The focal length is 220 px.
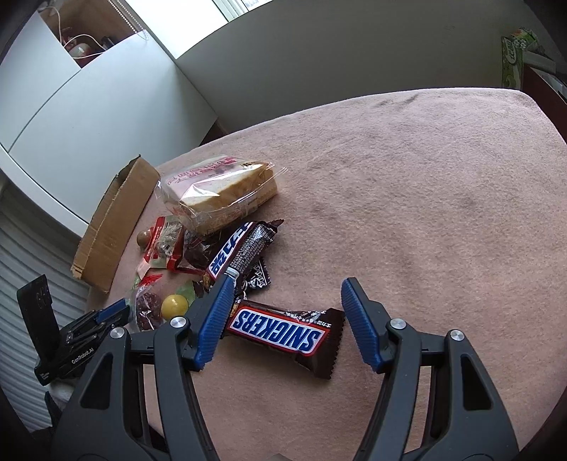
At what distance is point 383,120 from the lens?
0.19 metres

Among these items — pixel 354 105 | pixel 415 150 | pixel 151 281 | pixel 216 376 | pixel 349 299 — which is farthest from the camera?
pixel 354 105

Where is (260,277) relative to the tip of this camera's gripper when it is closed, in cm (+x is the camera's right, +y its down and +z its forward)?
(-1.9, 0.3, 3.1)

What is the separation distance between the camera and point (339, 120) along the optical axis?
0.22m

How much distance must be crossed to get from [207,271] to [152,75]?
2.471ft

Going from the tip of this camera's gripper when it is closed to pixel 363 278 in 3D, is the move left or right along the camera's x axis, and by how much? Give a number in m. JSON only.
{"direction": "right", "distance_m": 0.048}

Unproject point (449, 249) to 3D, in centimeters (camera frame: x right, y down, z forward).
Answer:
(10.4, 1.6, 10.8)

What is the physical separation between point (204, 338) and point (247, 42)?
75.7 cm

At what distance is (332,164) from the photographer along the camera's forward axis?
0.624ft

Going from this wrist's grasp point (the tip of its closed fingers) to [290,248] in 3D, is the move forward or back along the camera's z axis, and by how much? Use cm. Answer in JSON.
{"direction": "forward", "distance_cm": 3.6}

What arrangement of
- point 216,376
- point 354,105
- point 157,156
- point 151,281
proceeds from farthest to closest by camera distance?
1. point 157,156
2. point 354,105
3. point 151,281
4. point 216,376

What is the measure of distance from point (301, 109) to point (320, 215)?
67.8cm

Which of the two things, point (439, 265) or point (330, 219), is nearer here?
point (439, 265)

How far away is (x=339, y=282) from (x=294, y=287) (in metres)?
0.03

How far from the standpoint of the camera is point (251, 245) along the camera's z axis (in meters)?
0.15

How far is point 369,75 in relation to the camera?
1.736 feet

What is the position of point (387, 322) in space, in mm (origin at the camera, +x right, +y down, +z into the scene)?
(39, 37, 70)

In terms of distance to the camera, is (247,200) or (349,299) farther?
(247,200)

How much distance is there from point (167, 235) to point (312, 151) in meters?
0.19

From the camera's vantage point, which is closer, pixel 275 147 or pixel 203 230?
pixel 203 230

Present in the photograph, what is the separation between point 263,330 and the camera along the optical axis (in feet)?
0.39

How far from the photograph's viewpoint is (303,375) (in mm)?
109

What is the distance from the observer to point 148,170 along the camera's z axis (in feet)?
1.15

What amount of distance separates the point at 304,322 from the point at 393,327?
0.189 ft

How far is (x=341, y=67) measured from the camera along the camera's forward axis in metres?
0.53

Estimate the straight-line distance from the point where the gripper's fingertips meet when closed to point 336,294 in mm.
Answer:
33

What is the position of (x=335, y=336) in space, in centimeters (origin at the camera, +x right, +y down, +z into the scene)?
(2.9, 6.3, 11.0)
